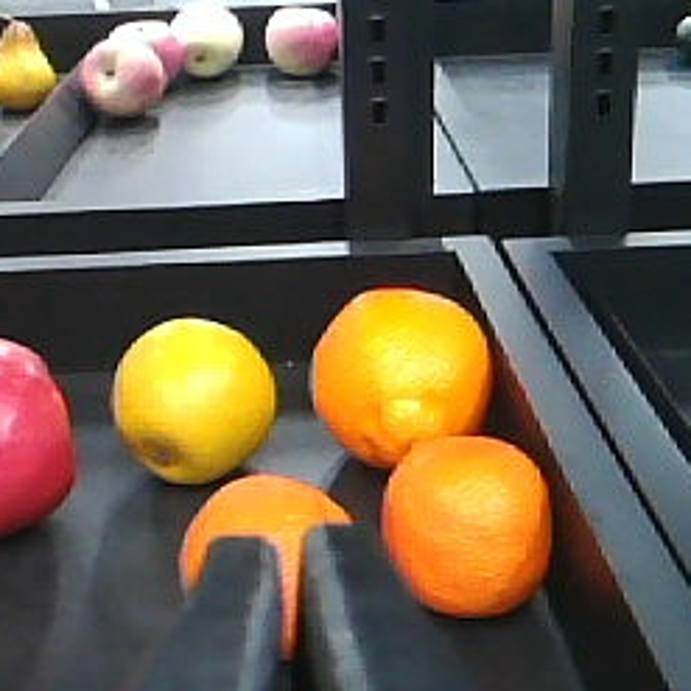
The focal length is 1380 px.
If the camera were level and pointing due north, would the lemon be toward the west or east? West
Which way should the lemon slide to get farther from the centre of the photo, left or right? Left
